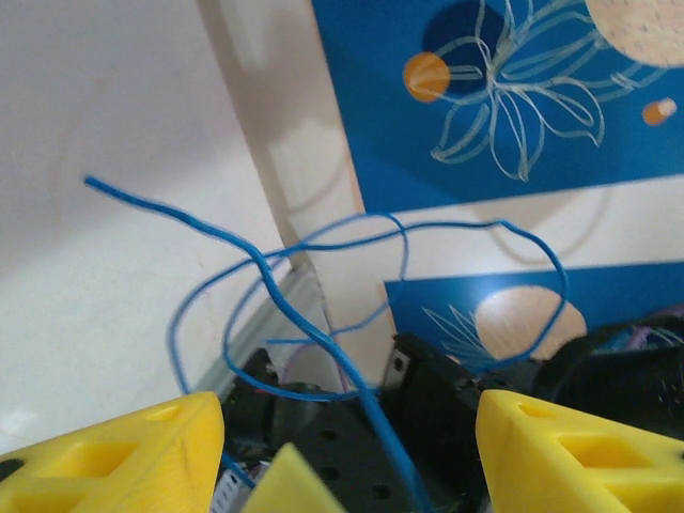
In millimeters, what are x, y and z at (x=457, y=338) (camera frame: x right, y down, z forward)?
(209, 150, 762)

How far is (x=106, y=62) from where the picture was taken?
41.0 cm

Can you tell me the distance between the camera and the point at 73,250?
0.365 m

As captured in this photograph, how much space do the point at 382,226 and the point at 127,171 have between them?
395 millimetres

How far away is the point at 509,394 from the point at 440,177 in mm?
570

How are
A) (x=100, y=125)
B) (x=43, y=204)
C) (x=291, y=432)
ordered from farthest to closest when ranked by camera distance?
(x=291, y=432) > (x=100, y=125) > (x=43, y=204)

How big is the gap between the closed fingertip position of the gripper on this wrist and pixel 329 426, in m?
0.070

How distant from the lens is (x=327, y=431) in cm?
15.6

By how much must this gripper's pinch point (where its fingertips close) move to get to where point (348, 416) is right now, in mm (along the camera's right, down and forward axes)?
(1, 28, 70)

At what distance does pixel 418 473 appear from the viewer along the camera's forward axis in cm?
15.2

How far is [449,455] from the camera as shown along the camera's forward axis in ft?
0.518

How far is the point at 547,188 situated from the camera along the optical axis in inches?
23.12

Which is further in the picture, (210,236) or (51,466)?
(210,236)

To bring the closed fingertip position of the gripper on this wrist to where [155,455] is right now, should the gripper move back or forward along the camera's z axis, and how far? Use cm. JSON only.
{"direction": "back", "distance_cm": 2.7}

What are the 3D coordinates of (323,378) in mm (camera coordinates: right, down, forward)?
(-37, 237, 808)

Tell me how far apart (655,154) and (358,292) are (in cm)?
48.8

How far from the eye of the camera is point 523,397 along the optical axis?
84mm

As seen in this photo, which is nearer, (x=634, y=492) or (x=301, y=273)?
(x=634, y=492)

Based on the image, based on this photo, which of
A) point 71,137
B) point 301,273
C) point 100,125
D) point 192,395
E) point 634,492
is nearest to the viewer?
point 634,492

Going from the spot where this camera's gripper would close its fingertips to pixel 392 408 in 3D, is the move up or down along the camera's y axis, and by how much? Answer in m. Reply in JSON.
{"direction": "down", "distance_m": 0.033}

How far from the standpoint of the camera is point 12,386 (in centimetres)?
31.5

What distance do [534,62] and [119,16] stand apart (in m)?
0.479

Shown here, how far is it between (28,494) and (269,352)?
58.2 centimetres

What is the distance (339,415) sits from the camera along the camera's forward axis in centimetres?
16.3

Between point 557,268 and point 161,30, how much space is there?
0.625 meters

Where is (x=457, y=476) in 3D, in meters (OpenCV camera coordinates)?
(0.042, 0.081, 0.154)
